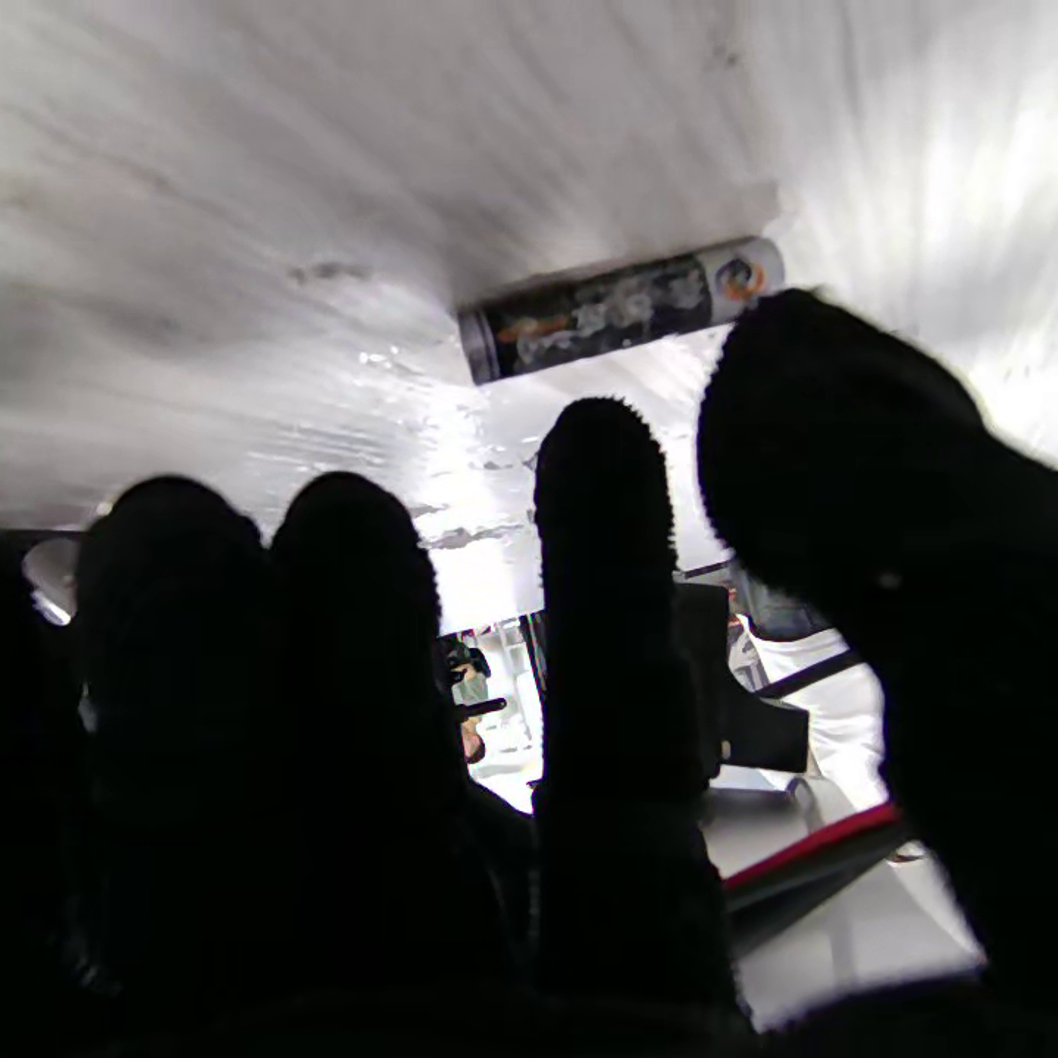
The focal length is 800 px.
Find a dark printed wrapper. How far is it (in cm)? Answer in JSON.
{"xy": [622, 307], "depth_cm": 10.3}
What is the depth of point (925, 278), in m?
0.134
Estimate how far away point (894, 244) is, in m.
0.117
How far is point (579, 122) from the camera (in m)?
0.075
